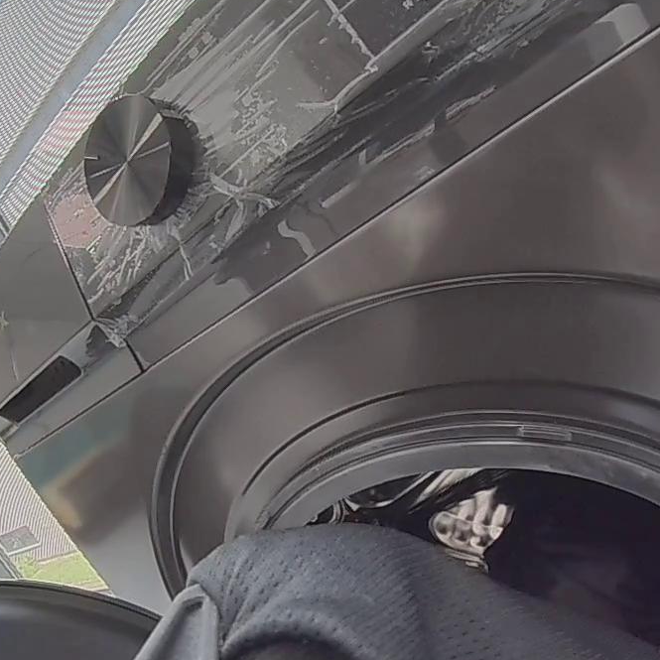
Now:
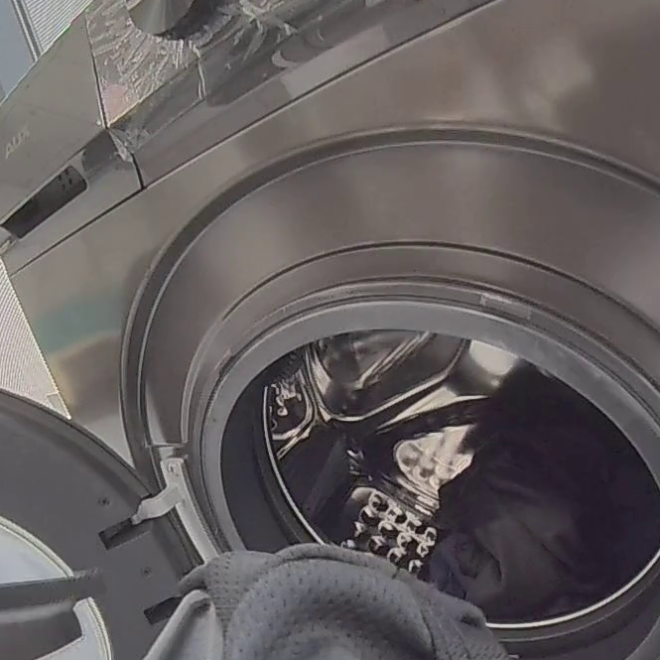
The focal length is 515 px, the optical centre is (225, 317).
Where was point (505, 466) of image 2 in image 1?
[550, 530]
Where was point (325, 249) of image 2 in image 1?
[345, 405]
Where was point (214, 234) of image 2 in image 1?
[227, 406]
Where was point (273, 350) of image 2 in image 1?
[311, 508]
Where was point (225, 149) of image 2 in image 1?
[224, 327]
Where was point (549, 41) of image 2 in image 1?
[546, 175]
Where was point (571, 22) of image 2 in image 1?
[565, 152]
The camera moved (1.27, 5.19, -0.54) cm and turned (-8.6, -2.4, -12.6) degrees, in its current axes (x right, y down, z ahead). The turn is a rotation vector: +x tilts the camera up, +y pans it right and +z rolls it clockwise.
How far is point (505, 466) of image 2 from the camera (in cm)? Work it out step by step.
Same point in image 1: (550, 530)
Lens distortion: too large to triangulate
Estimated depth ≈ 37.9 cm
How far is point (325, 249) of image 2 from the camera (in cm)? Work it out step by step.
Same point in image 1: (345, 405)
Lens distortion: small
Without the rotation = (345, 405) rotated by (8.6, 2.4, 12.6) degrees = (352, 354)
Shift in y = 354 - 249 = 105 px
Pixels from centre = 354 - 317 = 37 px
Depth = (focal length · move down - pixels from centre · move ahead) / shift = (515 · 5.19 - 37 · (-0.54)) / 105 = (2672.85 - (-19.98)) / 105 = 2692.83 / 105 = 25.6 cm
